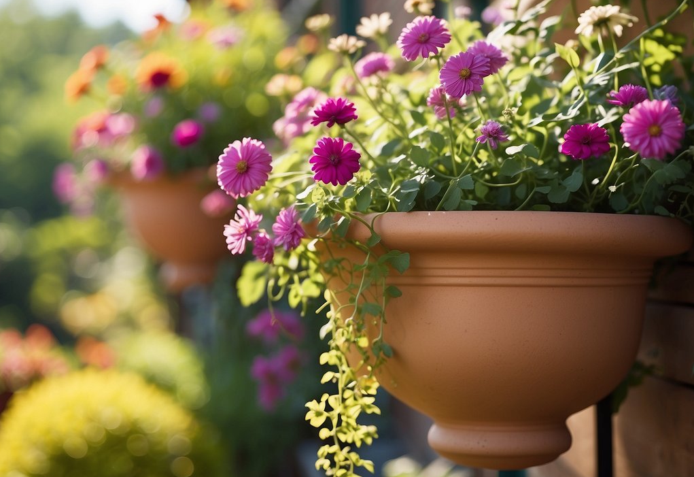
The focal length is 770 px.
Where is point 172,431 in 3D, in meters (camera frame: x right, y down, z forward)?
(-0.61, 0.67, 2.69)

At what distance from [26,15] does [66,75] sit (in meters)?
7.00

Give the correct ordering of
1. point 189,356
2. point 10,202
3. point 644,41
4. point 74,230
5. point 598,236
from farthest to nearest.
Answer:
point 10,202
point 74,230
point 189,356
point 644,41
point 598,236

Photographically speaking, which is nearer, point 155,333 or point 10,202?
point 155,333

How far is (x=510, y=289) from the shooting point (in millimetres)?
858

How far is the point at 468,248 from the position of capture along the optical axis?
2.73 ft

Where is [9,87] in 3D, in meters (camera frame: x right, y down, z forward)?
(-10.25, -4.58, 23.18)

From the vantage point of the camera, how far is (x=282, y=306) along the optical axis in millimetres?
3056

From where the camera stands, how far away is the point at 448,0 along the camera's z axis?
3.63 feet

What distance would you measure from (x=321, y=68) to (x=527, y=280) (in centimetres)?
122

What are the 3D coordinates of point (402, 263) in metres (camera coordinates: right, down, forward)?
(0.06, 0.03, 0.84)

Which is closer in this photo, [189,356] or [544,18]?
[544,18]

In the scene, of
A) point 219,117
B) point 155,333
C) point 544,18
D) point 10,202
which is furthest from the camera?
point 10,202

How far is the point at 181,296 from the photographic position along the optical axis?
6329 millimetres

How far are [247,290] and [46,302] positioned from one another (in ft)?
43.0

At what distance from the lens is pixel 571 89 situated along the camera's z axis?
3.46 ft

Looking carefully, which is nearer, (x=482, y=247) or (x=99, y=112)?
(x=482, y=247)

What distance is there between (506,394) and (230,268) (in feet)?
6.48

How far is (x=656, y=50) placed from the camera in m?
1.01

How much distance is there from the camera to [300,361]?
7.73ft

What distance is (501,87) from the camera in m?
1.05

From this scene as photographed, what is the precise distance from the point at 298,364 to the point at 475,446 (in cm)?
144

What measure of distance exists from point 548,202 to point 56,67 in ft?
82.4
